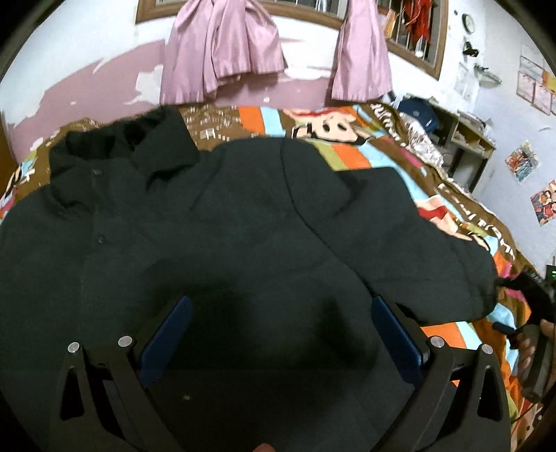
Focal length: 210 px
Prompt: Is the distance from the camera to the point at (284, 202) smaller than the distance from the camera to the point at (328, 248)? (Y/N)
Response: N

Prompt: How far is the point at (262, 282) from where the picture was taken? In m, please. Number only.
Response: 0.143

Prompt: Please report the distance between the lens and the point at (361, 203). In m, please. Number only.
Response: 0.208

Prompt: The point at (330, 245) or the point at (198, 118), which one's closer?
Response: point at (330, 245)

